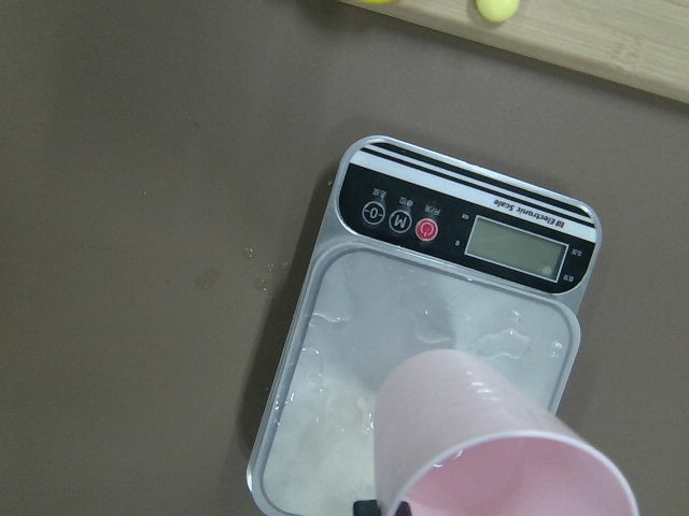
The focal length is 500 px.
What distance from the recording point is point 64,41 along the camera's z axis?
0.251m

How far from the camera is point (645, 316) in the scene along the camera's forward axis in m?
0.301

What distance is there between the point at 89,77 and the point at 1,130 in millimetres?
52

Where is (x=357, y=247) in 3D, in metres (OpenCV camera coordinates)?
(0.006, -0.006, 0.241)

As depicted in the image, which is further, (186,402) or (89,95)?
(186,402)

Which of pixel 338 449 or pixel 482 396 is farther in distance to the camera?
pixel 338 449

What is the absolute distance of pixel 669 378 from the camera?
308mm

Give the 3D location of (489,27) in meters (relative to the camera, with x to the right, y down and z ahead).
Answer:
(0.073, -0.119, 0.255)

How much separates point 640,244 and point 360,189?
6.85 inches

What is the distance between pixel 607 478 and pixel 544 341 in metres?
0.080

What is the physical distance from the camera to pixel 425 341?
24.8cm

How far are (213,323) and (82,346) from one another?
7.1 cm

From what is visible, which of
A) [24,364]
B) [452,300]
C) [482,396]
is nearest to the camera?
[482,396]

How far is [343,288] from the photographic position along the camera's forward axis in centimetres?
24.2

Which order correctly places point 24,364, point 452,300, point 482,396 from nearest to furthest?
point 482,396
point 452,300
point 24,364

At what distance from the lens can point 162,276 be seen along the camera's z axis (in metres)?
0.270

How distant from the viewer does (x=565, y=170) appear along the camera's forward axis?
285 mm

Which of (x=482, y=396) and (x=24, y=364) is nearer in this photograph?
(x=482, y=396)

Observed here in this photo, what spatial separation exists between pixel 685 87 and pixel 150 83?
0.286m

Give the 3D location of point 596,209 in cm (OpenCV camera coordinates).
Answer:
(14.6, -3.0, 29.0)

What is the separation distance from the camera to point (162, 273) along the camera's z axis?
269 millimetres

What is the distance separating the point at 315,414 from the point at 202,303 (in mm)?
86

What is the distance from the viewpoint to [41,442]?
0.898 feet
